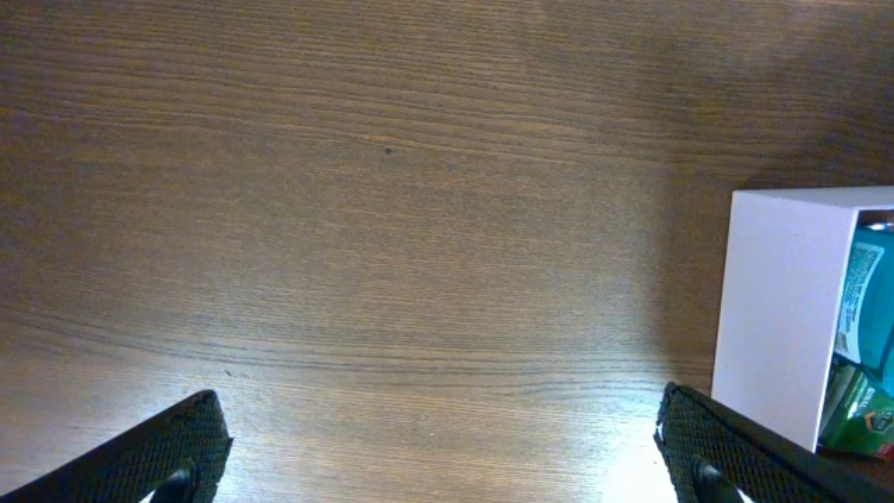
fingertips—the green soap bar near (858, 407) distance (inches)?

13.5

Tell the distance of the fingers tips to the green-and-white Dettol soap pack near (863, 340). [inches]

9.0

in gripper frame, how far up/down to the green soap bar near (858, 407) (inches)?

5.9 down

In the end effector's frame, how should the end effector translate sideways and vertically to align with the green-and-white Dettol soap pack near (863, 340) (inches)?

7.7 right and 2.3 down

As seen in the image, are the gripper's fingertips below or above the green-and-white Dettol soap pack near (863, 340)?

below

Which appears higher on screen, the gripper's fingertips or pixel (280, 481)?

the gripper's fingertips

